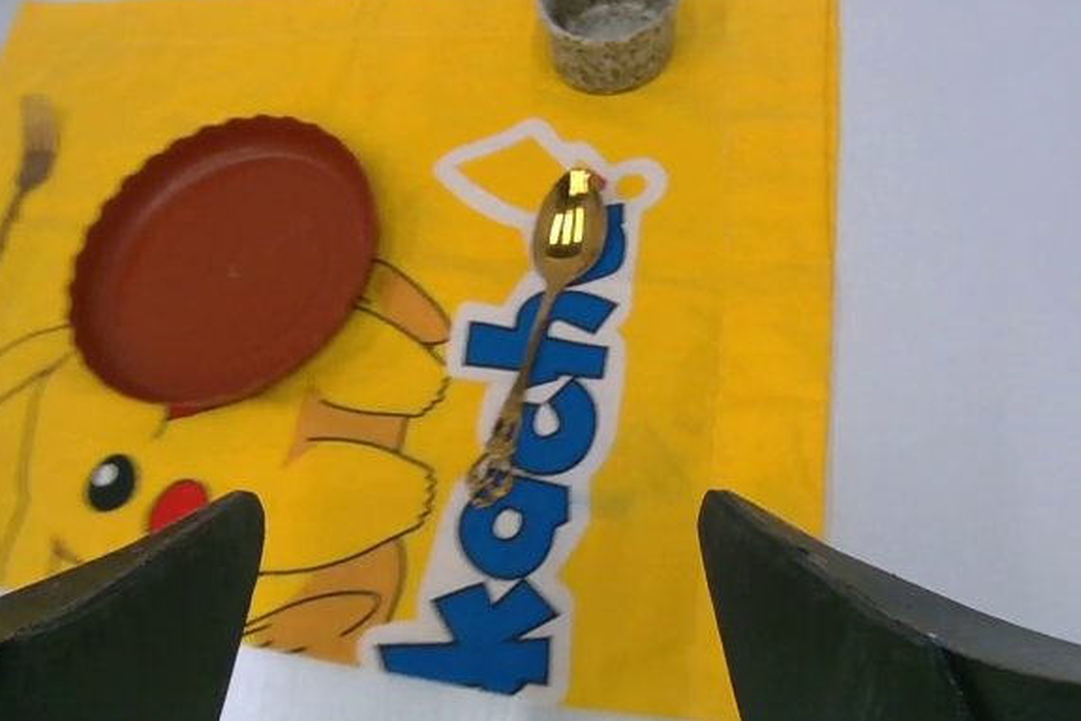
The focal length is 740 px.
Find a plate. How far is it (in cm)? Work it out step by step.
Position in the image: (224, 265)
Edge pixels: (81, 355), (363, 173)
Apparent size = sqrt((363 - 81)^2 + (355 - 173)^2) = 336 px
Actual size ≈ 17.4 cm
Depth = focal length * actual size / apparent size = 740 * 17.4 / 336 = 38.3 cm
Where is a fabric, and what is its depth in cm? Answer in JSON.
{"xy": [682, 365], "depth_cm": 32.1}
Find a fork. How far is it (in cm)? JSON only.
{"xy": [40, 124], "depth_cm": 47.4}
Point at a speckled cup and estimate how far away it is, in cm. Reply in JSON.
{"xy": [607, 2], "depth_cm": 40.1}
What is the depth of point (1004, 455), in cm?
28.1
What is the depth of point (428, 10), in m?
0.437
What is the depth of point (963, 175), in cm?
32.8
